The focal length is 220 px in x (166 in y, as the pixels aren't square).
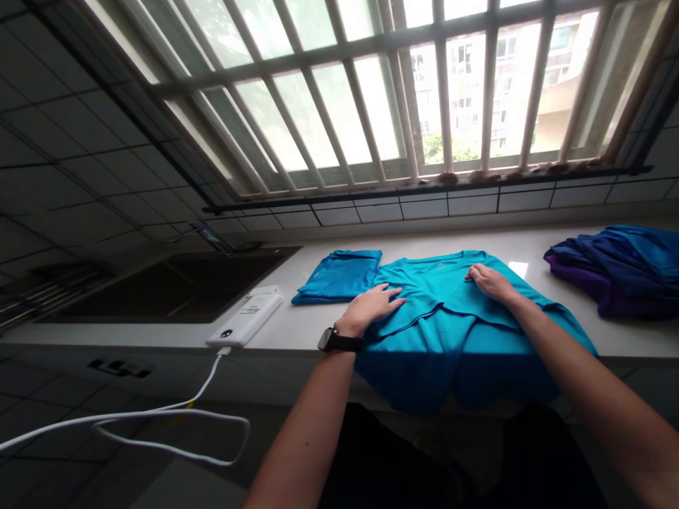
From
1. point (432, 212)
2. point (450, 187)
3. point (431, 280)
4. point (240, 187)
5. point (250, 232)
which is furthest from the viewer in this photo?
point (250, 232)

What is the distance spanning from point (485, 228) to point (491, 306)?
0.498 metres

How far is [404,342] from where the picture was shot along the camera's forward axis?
0.348m

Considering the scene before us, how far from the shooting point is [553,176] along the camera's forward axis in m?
0.455

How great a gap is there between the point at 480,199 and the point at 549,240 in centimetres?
34.6

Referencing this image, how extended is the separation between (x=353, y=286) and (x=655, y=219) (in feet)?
3.109

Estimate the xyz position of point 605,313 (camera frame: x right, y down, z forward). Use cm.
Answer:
(41.2, 12.6, 23.5)

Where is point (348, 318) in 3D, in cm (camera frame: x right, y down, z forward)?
(1.5, 13.1, 35.3)

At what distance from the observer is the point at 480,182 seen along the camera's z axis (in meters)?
0.545

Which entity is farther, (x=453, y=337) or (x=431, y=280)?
(x=431, y=280)

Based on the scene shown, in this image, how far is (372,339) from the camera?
373 mm

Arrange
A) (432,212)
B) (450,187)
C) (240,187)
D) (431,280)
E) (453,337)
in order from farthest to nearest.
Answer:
(240,187) > (432,212) > (450,187) > (431,280) > (453,337)

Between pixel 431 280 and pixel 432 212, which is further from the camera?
pixel 432 212

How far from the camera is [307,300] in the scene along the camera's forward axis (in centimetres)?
53.0

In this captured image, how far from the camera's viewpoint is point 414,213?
27.48 inches

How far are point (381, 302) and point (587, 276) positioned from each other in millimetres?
383

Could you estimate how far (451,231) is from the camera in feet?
2.430

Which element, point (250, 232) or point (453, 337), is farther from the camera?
point (250, 232)

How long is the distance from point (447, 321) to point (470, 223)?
50.3 cm

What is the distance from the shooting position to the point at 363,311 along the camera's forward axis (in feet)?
1.171

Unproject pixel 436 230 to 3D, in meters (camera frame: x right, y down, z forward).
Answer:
(0.342, -0.119, 0.747)

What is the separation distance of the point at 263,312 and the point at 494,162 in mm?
746

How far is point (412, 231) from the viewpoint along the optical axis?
785 mm
